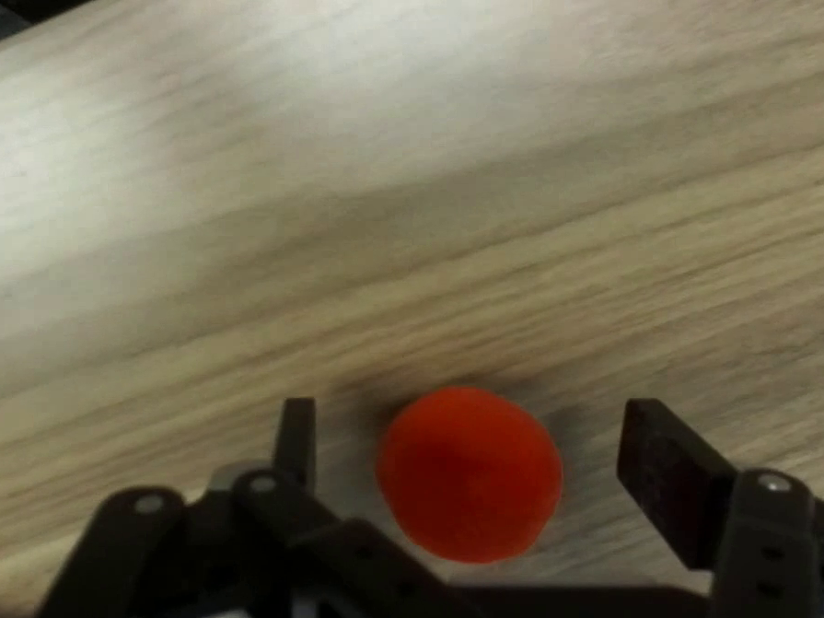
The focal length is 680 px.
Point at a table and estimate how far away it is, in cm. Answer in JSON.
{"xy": [121, 276], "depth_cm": 17.9}
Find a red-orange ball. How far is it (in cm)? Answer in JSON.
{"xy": [470, 474], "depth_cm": 14.8}
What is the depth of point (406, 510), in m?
0.158
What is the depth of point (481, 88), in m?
0.173
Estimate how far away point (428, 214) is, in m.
0.179
